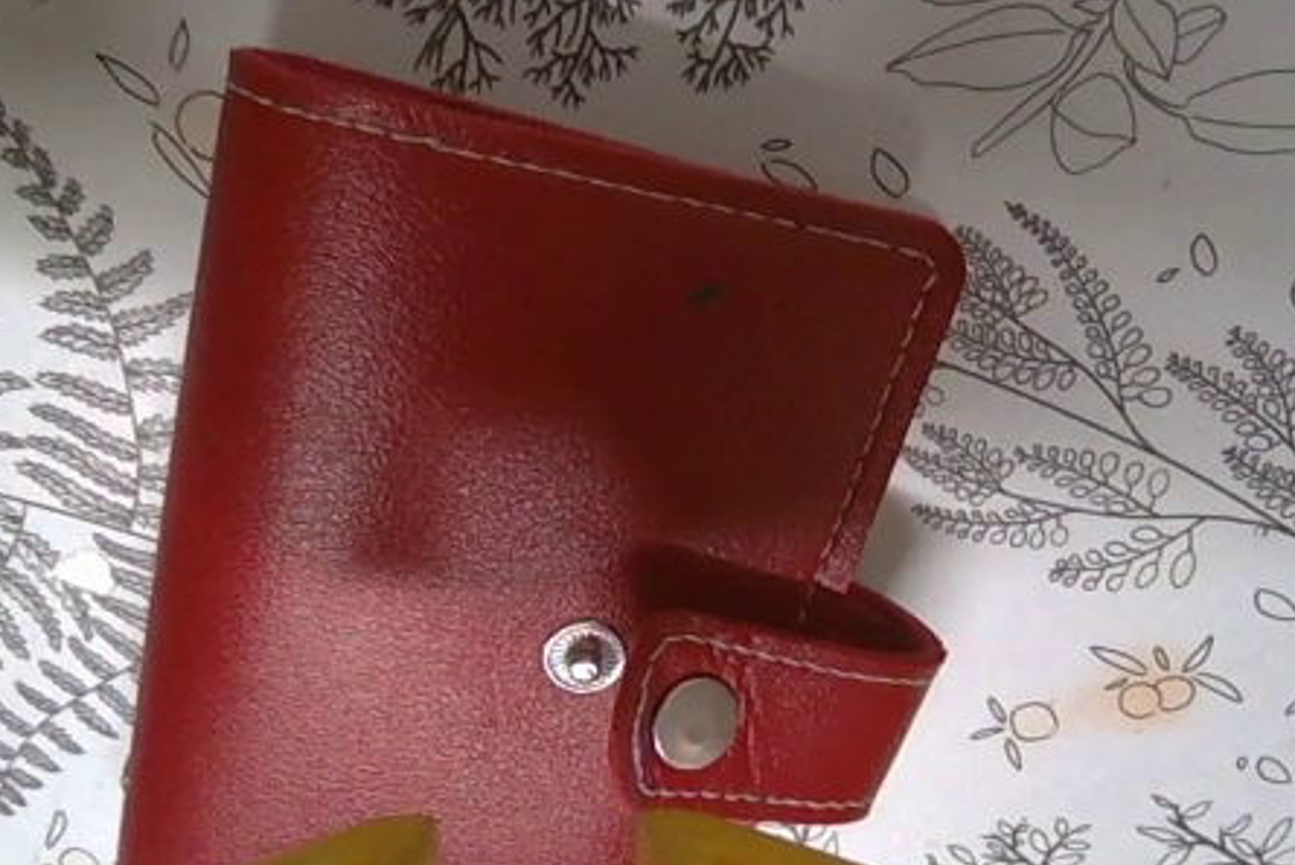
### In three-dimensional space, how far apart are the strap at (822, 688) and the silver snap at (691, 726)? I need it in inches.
about 0.6 in

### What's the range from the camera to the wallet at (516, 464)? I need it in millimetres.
about 112 mm

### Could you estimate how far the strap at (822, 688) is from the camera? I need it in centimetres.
about 11.8 cm

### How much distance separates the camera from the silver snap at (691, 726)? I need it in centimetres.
about 11.4 cm

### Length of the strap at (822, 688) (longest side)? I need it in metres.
about 0.033 m

